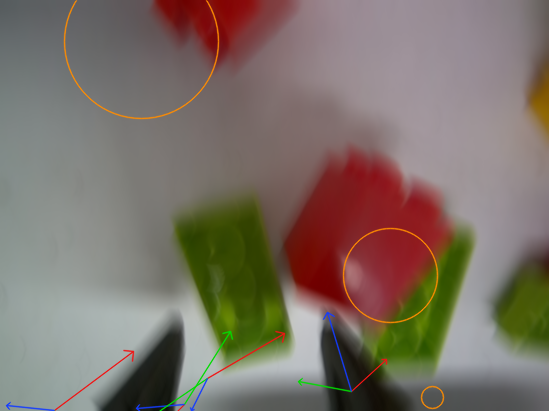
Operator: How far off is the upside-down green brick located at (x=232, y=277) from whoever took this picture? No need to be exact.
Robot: 4 inches
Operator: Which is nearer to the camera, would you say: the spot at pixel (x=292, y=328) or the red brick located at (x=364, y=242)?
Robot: The red brick located at (x=364, y=242)
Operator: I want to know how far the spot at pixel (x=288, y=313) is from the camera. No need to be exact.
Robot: 5 inches
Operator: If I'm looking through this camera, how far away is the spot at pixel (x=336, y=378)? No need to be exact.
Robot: 3 inches
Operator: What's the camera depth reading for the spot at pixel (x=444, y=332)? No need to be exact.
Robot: 4 inches
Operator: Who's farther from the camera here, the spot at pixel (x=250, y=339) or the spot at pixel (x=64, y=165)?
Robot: The spot at pixel (x=250, y=339)
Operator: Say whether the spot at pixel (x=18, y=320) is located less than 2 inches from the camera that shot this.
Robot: No
